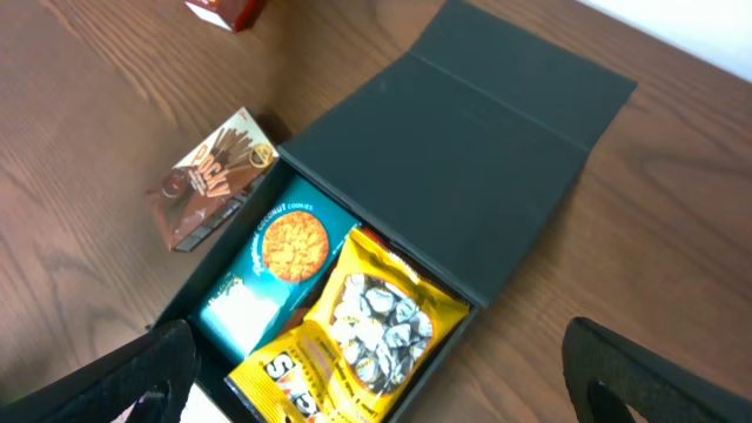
1. Is the gripper pointing at the lid tightly enough, meaning within 5 centimeters? Reply YES or NO.
NO
2. How much should the hand move in the plane normal to the approach direction to point right at the yellow packet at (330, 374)? Use cm.
3.3 centimeters to the left, 16.5 centimeters down
3. How far does the hand need to go straight ahead to be even with the yellow packet? Use cm.
14.1 centimeters
4. How far past the fingertips, in the pointing direction, is the lid? Use cm.
24.2 centimeters
